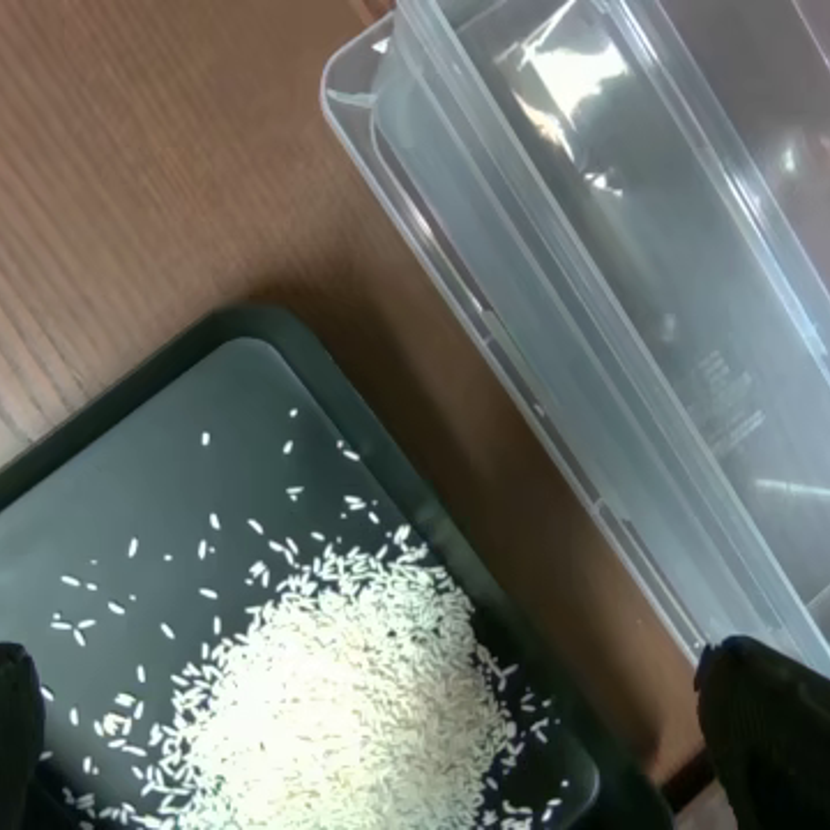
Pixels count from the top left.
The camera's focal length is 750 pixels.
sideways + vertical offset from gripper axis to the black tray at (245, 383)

0.045m to the left and 0.042m down

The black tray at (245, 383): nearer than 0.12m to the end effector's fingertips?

No

